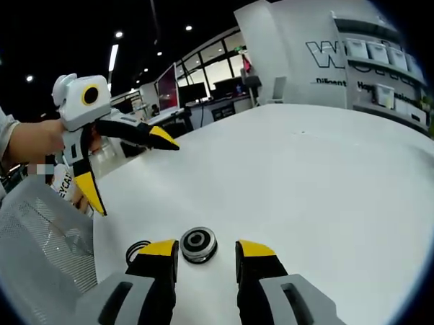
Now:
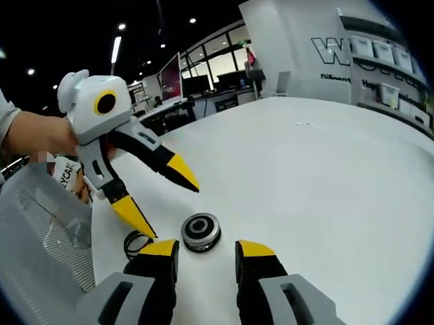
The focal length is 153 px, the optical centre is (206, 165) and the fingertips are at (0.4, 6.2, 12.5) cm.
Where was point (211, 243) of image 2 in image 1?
[208, 255]
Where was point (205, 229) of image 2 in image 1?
[202, 242]
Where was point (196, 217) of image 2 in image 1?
[193, 231]
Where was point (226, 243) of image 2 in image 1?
[222, 255]
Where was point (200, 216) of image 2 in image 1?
[197, 230]
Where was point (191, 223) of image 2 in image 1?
[189, 237]
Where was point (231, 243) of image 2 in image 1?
[227, 253]
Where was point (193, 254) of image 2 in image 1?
[192, 265]
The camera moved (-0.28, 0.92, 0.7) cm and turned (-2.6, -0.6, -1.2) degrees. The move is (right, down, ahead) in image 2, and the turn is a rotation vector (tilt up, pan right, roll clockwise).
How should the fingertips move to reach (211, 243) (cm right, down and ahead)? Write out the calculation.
Same point in image 1: (208, 255)
Lens distortion: too large to triangulate
Estimated depth: about 14.0 cm
Right of the camera: about 0.5 cm
Down from the camera: about 7.9 cm
Offset = (right, down, depth) - fingertips = (0.5, 7.9, 14.0) - (0.4, 6.2, 12.5) = (0.1, 1.7, 1.5) cm
Between the fingers? maybe
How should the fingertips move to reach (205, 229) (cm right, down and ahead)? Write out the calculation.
Same point in image 1: (202, 242)
Lens distortion: small
Without the rotation = (202, 242) rotated by (2.6, 0.6, 1.2) degrees = (202, 233)
Shift in y = 233 - 229 = 4 px, too small to triangulate
Estimated depth: about 14.6 cm
Right of the camera: about -0.1 cm
Down from the camera: about 6.5 cm
Offset = (right, down, depth) - fingertips = (-0.1, 6.5, 14.6) - (0.4, 6.2, 12.5) = (-0.5, 0.3, 2.1) cm
Between the fingers? no
